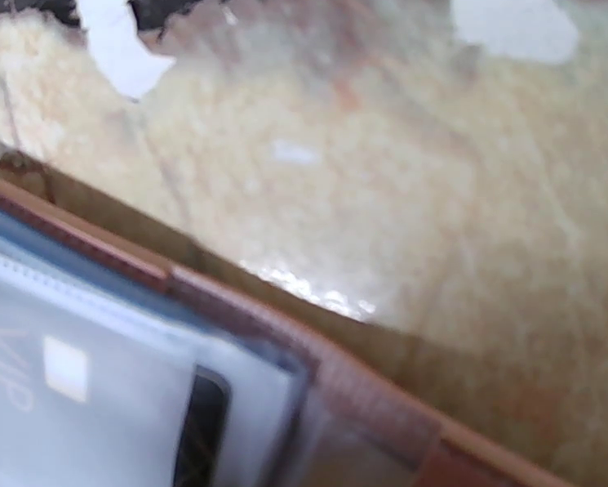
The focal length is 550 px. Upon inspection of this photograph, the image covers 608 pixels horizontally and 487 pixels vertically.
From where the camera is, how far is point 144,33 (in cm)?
7.2

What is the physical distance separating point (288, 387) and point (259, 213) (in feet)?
0.075

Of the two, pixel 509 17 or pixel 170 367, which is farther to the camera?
pixel 170 367

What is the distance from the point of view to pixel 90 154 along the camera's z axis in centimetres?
8.3

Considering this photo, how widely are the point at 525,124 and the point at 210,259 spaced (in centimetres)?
4.7

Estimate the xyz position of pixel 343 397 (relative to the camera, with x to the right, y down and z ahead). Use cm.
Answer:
(0.6, 2.0, 6.8)

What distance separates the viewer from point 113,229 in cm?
8.5

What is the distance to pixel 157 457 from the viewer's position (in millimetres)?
80

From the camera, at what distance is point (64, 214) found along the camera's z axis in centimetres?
8.3

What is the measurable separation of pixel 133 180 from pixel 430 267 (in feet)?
0.150

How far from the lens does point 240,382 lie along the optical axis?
0.070 meters

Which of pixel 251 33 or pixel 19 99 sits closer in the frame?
pixel 251 33

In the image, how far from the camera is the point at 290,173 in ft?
0.226

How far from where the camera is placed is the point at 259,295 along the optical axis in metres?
0.076

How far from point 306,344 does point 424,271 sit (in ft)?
0.058

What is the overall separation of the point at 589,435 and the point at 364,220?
4.1 cm

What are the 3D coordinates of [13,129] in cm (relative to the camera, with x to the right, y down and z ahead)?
(-5.4, -2.2, 9.1)

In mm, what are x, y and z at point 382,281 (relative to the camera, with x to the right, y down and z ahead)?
(10, 5, 67)

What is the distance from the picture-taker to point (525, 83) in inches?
2.10

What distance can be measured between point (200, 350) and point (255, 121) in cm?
3.1

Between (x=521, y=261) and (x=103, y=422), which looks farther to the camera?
(x=103, y=422)
